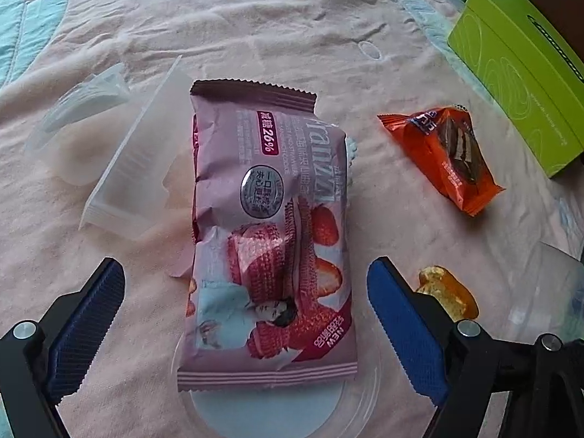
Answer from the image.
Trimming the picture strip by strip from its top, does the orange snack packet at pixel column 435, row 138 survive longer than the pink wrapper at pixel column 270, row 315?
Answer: no
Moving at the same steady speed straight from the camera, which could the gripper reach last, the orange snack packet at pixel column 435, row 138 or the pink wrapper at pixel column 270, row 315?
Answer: the orange snack packet
